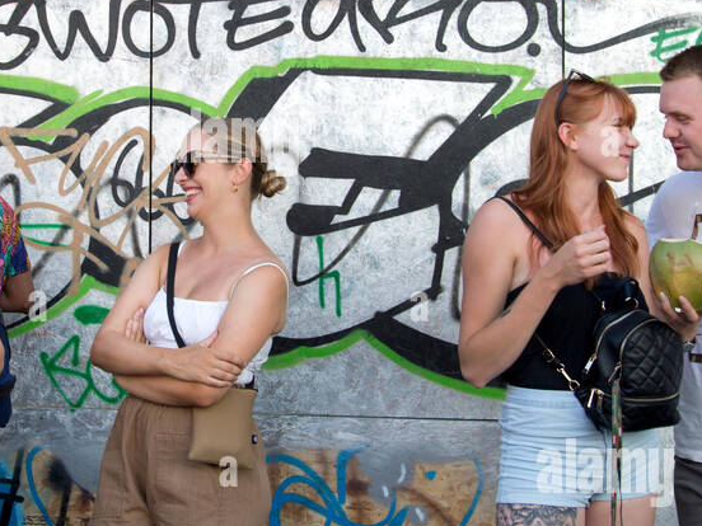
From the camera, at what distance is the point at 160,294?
3.29 meters

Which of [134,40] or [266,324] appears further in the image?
[134,40]

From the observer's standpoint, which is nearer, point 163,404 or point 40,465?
point 163,404

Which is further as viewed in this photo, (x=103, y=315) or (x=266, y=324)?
(x=103, y=315)

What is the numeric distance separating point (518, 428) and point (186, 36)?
2.30 m

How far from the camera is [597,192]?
3.31 meters

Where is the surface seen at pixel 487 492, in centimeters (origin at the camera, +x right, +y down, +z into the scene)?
(52, 88, 468)

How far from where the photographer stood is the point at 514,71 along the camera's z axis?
4702mm

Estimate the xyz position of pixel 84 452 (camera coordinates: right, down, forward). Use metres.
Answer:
(-1.06, 0.76, 4.69)

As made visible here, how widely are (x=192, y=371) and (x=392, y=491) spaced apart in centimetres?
178

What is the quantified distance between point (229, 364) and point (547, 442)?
0.84 metres

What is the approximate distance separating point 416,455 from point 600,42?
5.77 feet

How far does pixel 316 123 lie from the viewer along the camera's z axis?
15.4 feet

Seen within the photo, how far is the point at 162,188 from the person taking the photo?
185 inches

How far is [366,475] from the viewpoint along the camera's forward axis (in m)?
4.68

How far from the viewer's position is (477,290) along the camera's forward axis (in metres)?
3.18

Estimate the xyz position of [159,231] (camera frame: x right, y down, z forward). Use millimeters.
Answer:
(-767, -124, 4708)

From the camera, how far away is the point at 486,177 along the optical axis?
4.72 metres

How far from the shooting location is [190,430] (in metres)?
3.17

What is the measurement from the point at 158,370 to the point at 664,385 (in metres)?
1.29

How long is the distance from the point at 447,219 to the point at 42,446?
6.05 feet
